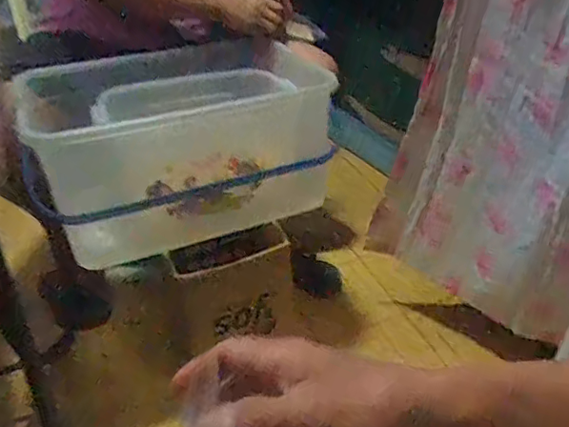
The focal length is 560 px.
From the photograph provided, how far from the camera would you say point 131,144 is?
0.839 metres

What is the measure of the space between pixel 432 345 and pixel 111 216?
2.235 ft

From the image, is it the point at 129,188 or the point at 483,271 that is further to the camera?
the point at 483,271

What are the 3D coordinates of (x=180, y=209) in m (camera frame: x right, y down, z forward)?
(-0.163, -0.007, 0.893)

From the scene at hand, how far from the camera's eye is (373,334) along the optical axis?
3.712ft

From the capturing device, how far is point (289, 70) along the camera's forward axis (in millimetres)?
1123

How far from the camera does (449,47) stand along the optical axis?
0.843m

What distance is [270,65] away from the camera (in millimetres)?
1123

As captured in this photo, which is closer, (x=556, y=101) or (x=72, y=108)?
(x=556, y=101)

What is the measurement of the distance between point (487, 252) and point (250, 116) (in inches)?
20.04

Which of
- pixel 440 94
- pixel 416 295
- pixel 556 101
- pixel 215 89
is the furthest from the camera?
pixel 416 295

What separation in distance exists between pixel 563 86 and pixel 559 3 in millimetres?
178

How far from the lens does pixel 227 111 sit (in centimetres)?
83.0

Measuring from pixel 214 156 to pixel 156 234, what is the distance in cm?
16.0

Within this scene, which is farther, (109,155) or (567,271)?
(567,271)

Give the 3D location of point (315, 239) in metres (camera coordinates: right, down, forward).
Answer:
(0.076, 0.063, 1.344)

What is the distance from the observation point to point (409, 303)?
1.200m

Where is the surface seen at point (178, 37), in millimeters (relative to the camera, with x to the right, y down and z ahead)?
(-202, -337, 1087)

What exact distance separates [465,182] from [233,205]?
0.424m

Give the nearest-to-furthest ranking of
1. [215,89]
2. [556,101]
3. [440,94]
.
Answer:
[556,101], [440,94], [215,89]

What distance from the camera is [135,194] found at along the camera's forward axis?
0.911 metres

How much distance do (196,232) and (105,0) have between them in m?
0.465

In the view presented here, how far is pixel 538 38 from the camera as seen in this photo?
0.770 meters
